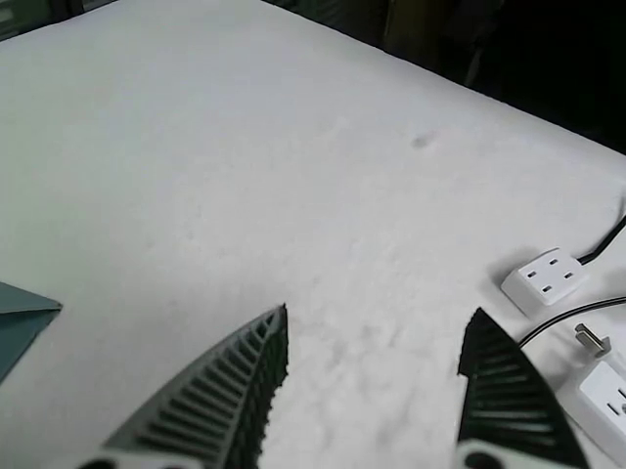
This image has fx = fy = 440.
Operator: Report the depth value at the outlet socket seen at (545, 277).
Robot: 27.0 centimetres
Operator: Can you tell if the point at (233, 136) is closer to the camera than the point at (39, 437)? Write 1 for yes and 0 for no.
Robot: 0
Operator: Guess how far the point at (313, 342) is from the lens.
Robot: 24.3 centimetres
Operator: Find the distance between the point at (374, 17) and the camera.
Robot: 95.4 centimetres
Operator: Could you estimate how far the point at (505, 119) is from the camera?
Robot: 41.0 centimetres
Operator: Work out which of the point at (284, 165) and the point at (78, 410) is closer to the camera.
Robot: The point at (78, 410)
